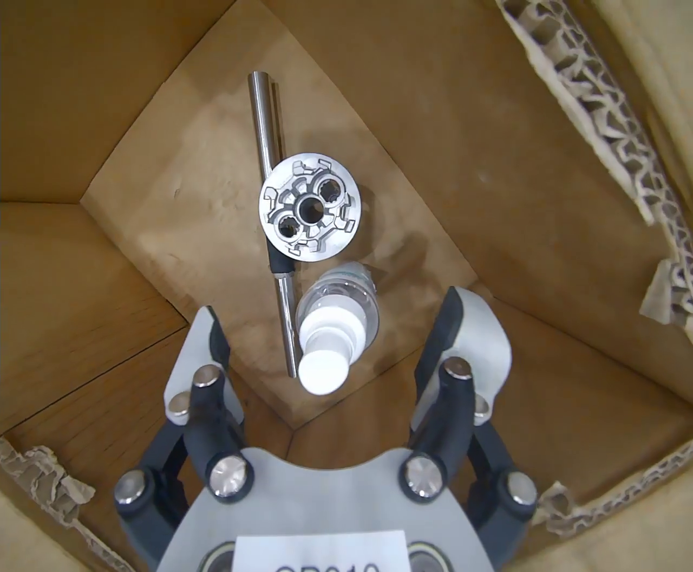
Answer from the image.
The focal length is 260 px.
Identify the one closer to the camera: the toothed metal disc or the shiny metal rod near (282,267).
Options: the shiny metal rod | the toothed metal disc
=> the toothed metal disc
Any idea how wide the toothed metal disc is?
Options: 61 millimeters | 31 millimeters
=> 61 millimeters
